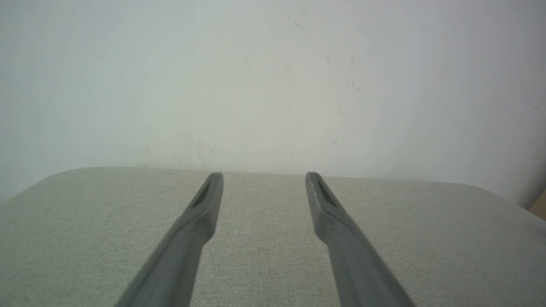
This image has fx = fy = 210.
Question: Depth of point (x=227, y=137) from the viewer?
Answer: I'd say 597 mm.

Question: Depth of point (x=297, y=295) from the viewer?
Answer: I'd say 213 mm.

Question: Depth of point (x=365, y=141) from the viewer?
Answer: I'd say 640 mm.

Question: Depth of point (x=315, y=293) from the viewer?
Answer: I'd say 215 mm.

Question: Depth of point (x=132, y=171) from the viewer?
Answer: I'd say 435 mm.

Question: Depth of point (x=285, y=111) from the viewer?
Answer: I'd say 577 mm.

